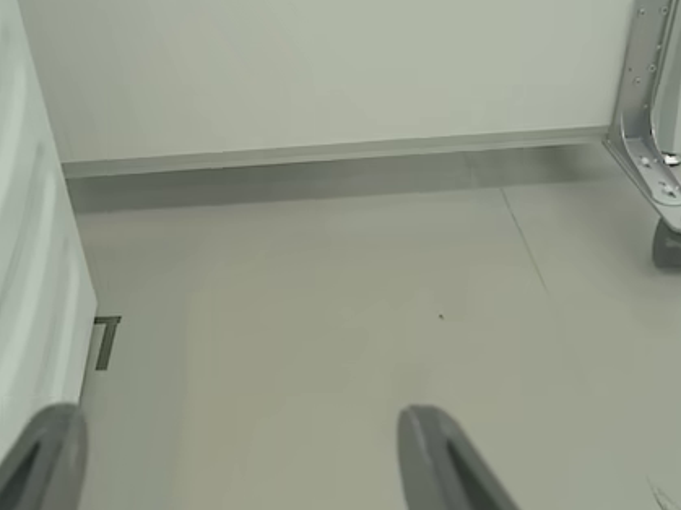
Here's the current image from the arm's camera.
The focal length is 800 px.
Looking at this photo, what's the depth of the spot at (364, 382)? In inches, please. The depth is 29.1 inches.
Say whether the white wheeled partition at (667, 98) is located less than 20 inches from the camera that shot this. No.
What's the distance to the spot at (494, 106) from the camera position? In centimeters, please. Approximately 93.3 centimeters.
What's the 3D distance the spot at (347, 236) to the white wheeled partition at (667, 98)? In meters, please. Around 0.361 meters, point to point.
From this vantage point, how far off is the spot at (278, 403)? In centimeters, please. It's 71.3 centimeters away.
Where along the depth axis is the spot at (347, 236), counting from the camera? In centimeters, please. The depth is 93.8 centimeters.
